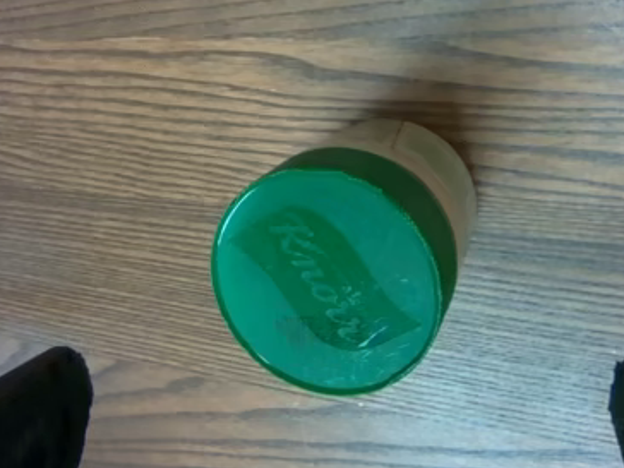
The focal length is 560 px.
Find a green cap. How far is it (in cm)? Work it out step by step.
Location: (336, 263)
Edge pixels: (287, 379), (376, 157)
Size in the image = sqrt((376 - 287)**2 + (379 - 157)**2) = 239 px
Actual size ~ 6.6 cm
Depth = focal length * actual size / size in the image = 560 * 6.6 / 239 = 15.5 cm
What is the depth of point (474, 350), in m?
0.232
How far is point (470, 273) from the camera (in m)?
0.224
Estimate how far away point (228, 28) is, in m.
0.229
